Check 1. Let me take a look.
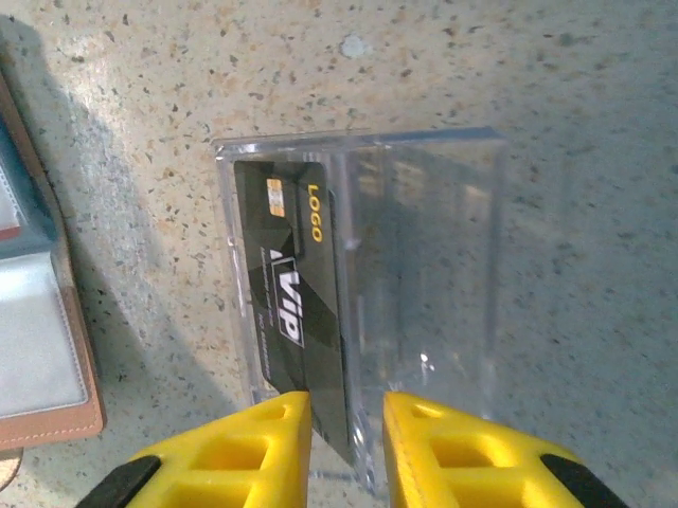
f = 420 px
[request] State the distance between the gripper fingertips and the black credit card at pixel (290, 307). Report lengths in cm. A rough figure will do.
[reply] ~5 centimeters
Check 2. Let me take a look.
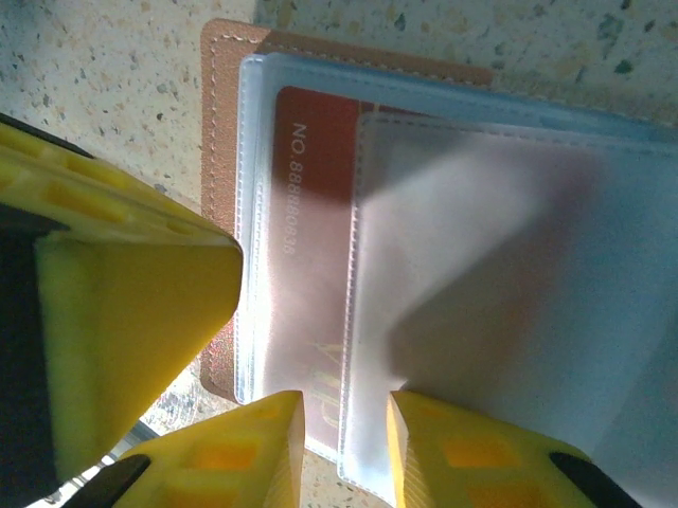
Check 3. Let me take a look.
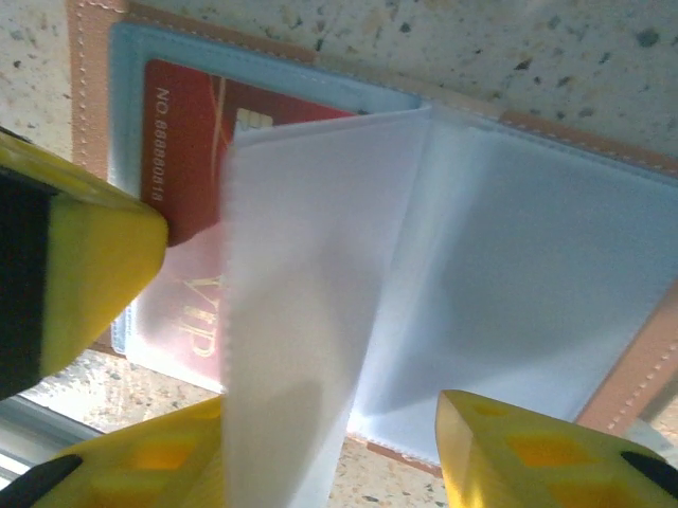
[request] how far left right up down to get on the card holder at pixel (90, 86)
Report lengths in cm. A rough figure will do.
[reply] left 7 centimeters, up 7 centimeters
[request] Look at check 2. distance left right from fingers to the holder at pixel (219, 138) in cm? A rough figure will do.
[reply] left 3 centimeters
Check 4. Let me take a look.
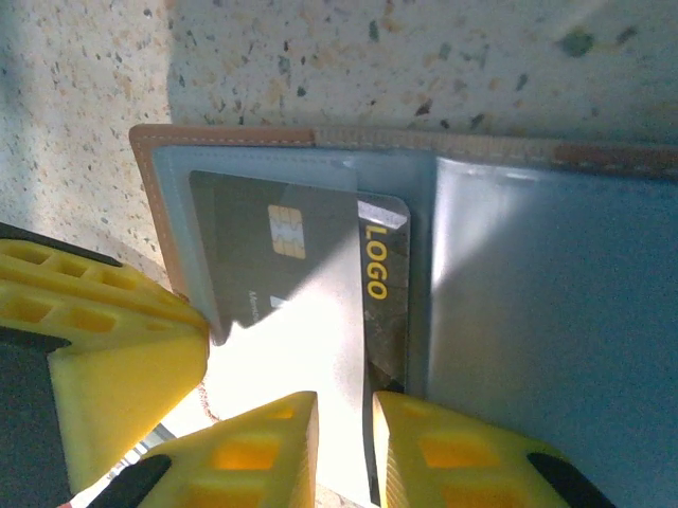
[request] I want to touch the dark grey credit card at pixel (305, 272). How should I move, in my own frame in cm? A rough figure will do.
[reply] left 1 centimeter, up 3 centimeters, forward 1 centimeter
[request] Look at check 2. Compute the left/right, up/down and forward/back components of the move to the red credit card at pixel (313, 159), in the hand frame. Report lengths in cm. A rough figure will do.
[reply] left 1 centimeter, up 5 centimeters, forward 1 centimeter
